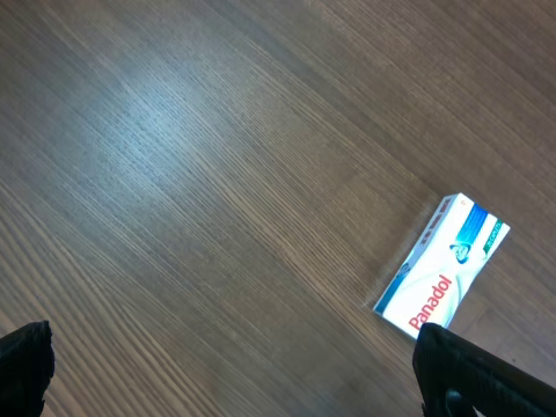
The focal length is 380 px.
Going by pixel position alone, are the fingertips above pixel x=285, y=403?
Yes.
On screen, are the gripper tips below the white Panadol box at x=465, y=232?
Yes.
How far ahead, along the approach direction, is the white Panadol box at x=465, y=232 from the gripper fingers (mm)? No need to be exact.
Still 191 mm.
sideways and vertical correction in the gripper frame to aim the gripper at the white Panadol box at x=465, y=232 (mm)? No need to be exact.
The gripper should go 185 mm right and 77 mm down.
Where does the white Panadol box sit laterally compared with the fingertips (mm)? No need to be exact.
Maybe 185 mm right.
